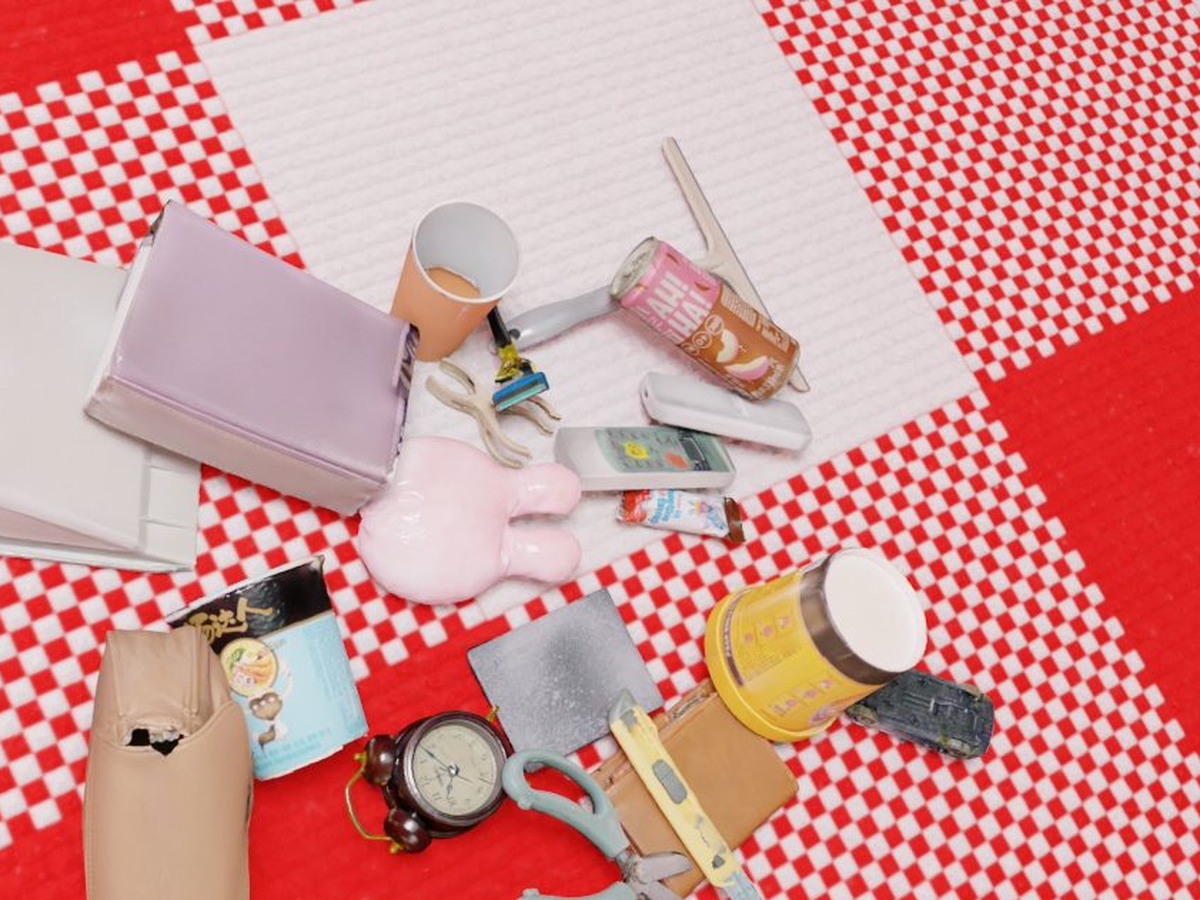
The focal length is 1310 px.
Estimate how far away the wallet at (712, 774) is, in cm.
92.3
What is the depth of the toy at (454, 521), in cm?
92.3
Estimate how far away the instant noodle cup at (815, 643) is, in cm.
92.4
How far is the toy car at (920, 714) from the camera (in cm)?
98.9
